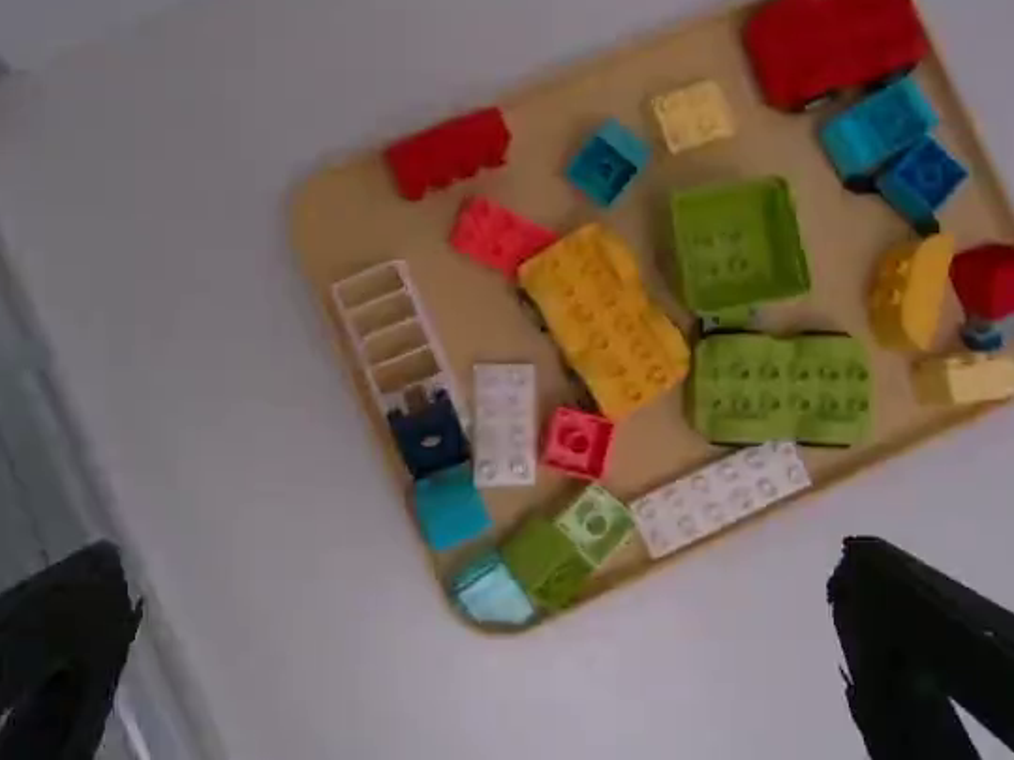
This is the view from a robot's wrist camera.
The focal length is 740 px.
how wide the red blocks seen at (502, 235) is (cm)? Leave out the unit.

3.3

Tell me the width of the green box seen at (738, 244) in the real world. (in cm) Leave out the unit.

6.5

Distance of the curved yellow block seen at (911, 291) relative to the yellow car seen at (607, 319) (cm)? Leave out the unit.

16.2

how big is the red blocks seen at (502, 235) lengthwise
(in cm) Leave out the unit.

4.6

